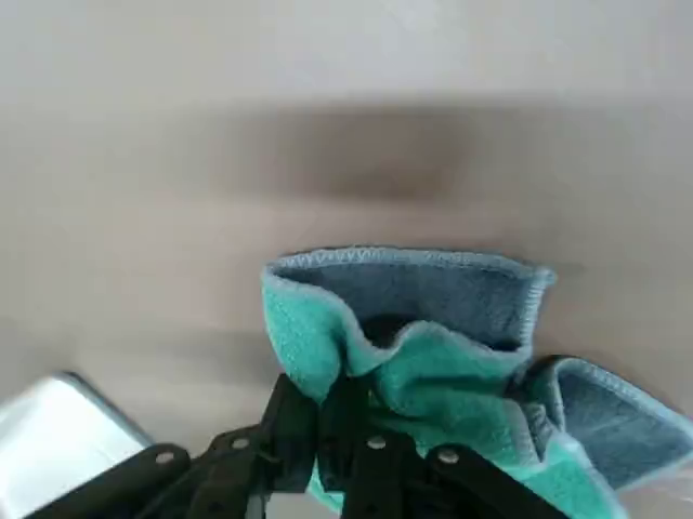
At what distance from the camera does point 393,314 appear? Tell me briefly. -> 0.163 m.
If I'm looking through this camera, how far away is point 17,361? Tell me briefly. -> Point 17,361 sits about 0.216 m away.
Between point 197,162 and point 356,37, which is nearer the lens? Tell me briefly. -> The nearer one is point 356,37.
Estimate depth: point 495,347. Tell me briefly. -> Roughly 0.162 m from the viewpoint.
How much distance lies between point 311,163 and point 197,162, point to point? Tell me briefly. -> Estimated: 0.043 m.
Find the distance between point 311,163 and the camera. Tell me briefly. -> 0.147 m from the camera.
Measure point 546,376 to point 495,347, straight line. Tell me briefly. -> Around 0.025 m.
